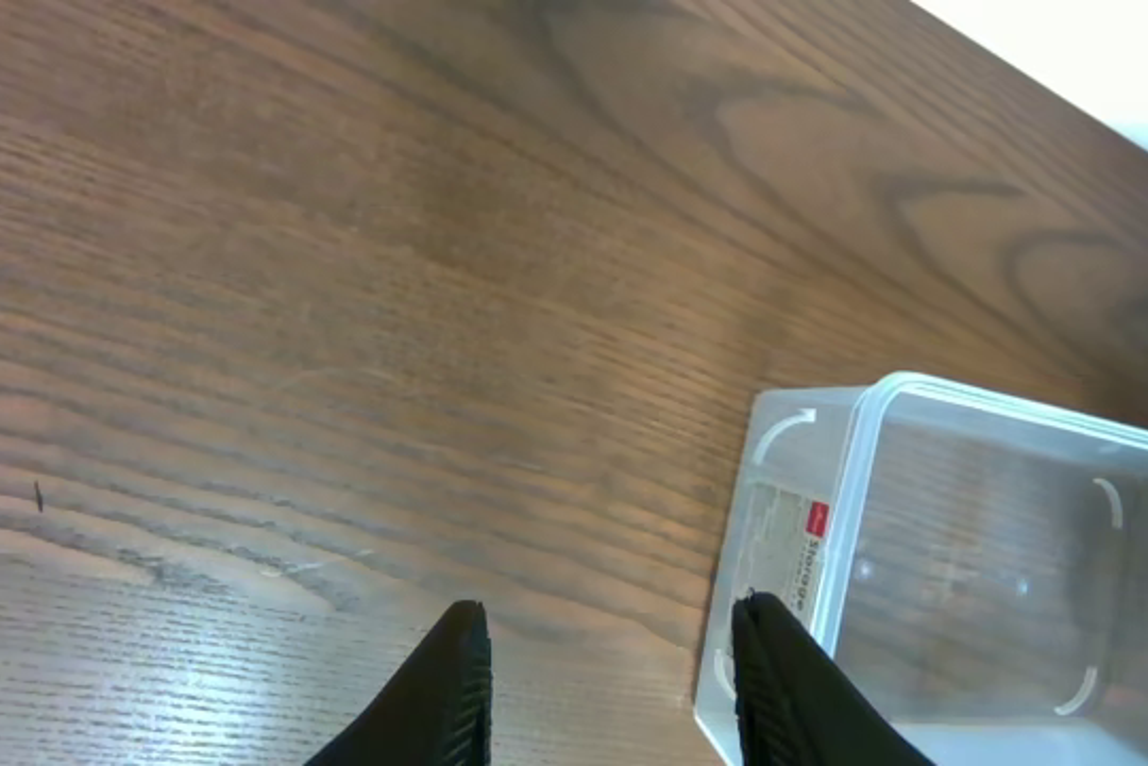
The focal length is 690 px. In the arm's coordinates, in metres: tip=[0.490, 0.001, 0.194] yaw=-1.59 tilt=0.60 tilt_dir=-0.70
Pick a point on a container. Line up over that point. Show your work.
Container: at (1040, 564)
Where the gripper would land: (447, 464)
Gap right in the image ~ 0.343 m
Gap up in the image ~ -0.071 m
Image right, in the arm's axes = (cos(yaw), sin(yaw)) = (cos(-1.59), sin(-1.59)) = (-0.019, -1.000)
Image up, in the arm's axes = (-sin(yaw), cos(yaw)) = (1.000, -0.019)
Move = gap right * image right + gap up * image up = 0.343 * (-0.019, -1.000) + (-0.071) * (1.000, -0.019) = (-0.078, -0.342) m
Goal = tip + move = (0.490, 0.001) + (-0.078, -0.342) = (0.412, -0.341) m
Distance to move = sqrt((-0.078)**2 + (-0.342)**2) = 0.351 m
Lined up to begin with (within 0.02 m)? 0.351 >= 0.02, so no
